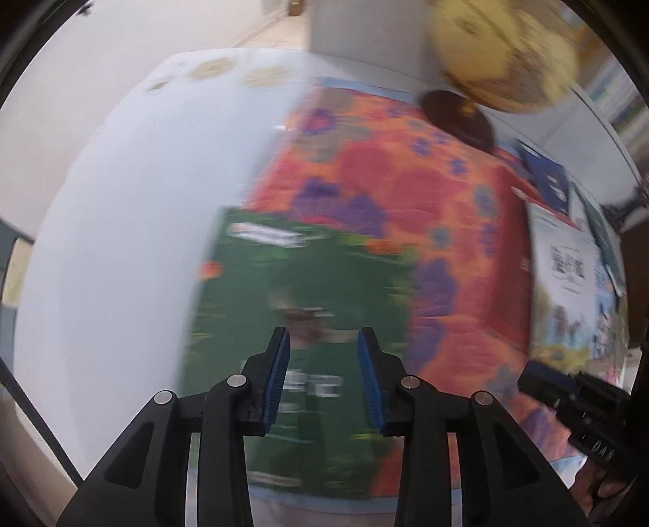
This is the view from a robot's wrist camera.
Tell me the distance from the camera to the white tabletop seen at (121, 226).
I'd estimate 0.207 m.
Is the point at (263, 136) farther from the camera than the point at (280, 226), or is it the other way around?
It's the point at (263, 136).
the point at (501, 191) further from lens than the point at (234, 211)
yep
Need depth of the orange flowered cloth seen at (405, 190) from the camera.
Close to 0.230 m.
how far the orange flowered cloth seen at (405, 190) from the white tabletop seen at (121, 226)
About 0.306 m, straight-line.
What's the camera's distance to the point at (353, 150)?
Looks like 0.236 m.
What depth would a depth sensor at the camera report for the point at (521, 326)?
Maybe 0.203 m.
